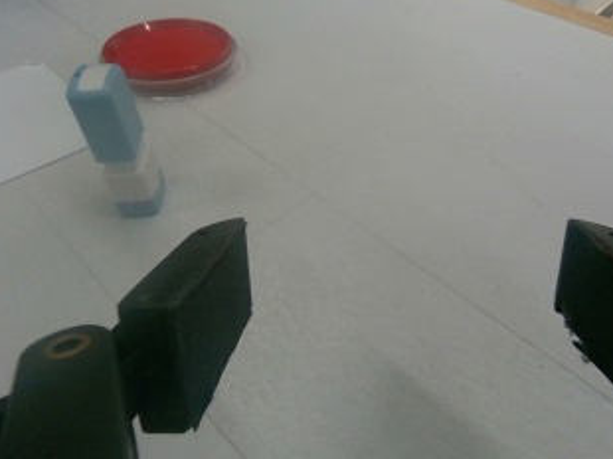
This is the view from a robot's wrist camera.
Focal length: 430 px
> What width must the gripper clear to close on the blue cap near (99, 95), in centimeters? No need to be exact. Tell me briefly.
The blue cap near (99, 95) measures 2 cm across.
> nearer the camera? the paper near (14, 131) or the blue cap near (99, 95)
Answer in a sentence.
Of the paper near (14, 131) and the blue cap near (99, 95), nearest the camera position is the blue cap.
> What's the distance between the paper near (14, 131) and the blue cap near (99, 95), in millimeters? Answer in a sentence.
The distance from the paper near (14, 131) to the blue cap near (99, 95) is 118 mm.
